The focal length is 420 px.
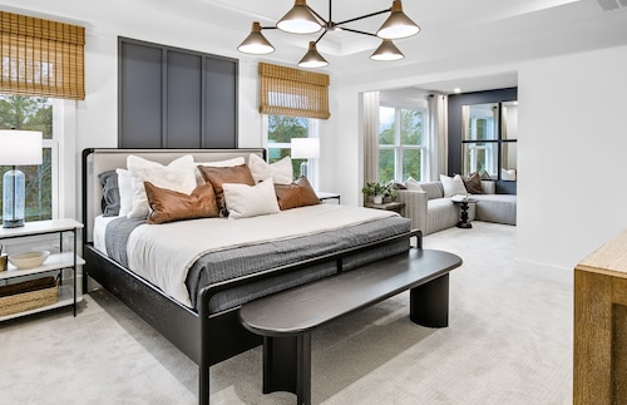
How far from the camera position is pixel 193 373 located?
96.9 inches

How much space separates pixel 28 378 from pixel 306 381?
162 cm

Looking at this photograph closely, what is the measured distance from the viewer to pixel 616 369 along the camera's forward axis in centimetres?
79

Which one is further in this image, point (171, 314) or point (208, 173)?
point (208, 173)

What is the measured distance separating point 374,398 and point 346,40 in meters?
3.97

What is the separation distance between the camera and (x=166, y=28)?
12.9 ft

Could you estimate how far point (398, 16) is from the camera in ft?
8.32

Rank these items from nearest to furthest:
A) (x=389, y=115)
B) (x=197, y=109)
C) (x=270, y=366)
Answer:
(x=270, y=366), (x=197, y=109), (x=389, y=115)

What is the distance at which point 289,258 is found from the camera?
8.48ft

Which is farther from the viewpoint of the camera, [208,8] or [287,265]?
[208,8]

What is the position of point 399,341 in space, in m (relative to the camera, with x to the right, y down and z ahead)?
(0.57, 0.93, 2.88)

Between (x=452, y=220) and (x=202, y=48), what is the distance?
4.81 m

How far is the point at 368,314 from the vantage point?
3.35 metres

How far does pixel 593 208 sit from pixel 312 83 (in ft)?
11.6

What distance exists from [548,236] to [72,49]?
481cm

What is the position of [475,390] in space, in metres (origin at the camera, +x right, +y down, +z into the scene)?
(0.86, 1.00, 2.31)

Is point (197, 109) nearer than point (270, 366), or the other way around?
point (270, 366)

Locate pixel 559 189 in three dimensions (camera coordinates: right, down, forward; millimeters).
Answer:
(2408, -127, 4180)

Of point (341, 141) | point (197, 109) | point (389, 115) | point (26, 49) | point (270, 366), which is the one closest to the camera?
point (270, 366)

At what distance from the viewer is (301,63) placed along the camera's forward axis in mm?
3278

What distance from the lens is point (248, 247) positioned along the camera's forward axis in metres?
2.49

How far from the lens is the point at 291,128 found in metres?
5.71

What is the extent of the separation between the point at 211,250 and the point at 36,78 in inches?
94.3
